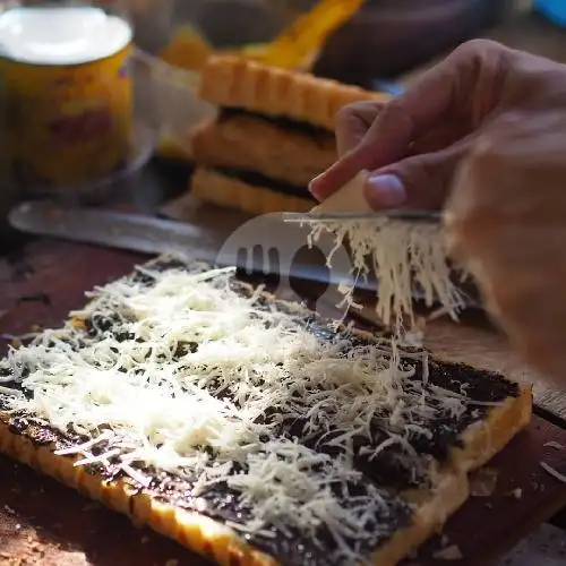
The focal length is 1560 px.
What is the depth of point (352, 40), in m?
1.041
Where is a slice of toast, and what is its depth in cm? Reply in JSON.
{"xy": [276, 92], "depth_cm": 91.5}
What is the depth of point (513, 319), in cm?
63.3
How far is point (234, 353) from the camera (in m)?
0.737
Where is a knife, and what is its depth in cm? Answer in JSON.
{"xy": [188, 239], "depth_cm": 88.3}
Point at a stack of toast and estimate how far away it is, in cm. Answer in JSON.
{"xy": [266, 135], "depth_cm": 92.1}
